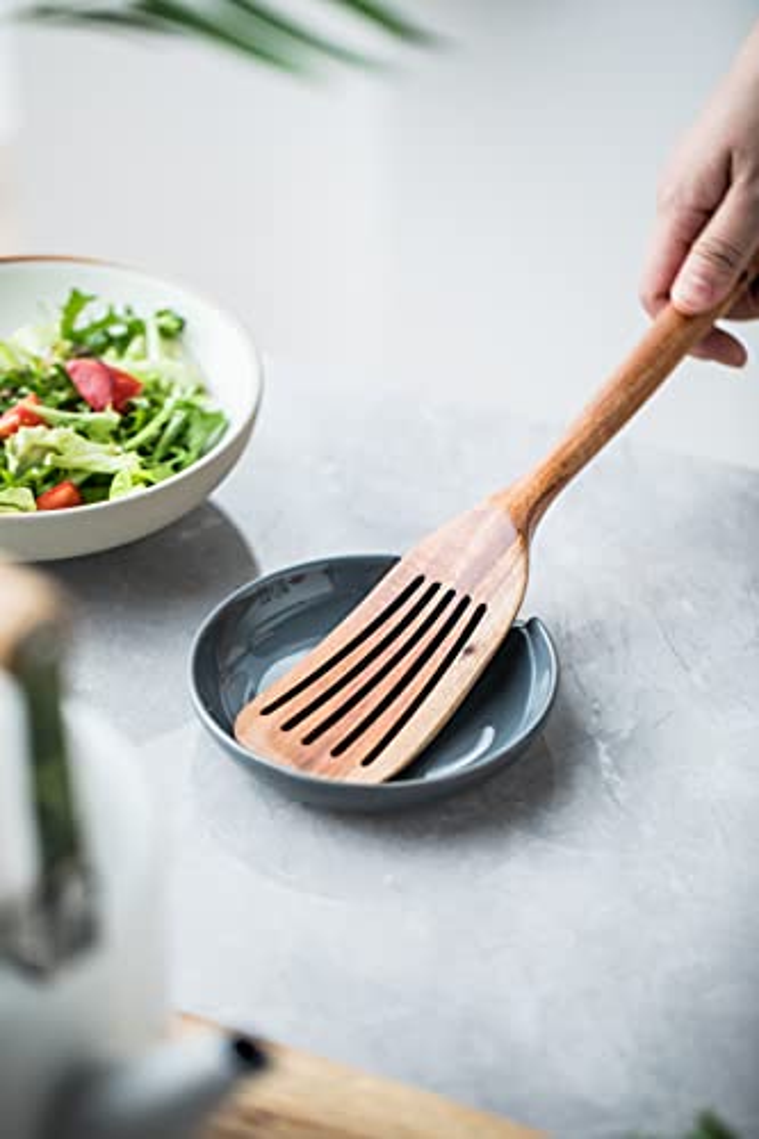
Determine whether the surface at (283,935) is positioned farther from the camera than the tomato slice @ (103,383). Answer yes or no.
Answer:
No
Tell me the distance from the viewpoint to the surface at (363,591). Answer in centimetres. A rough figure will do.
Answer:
Roughly 84 centimeters from the viewpoint.
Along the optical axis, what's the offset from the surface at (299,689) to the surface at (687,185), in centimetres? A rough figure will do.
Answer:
Estimated 13 centimeters.
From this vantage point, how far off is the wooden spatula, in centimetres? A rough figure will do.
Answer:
Somewhere near 81 centimeters.
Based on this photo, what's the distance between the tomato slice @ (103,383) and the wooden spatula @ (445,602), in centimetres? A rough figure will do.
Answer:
Around 18 centimeters, point to point.
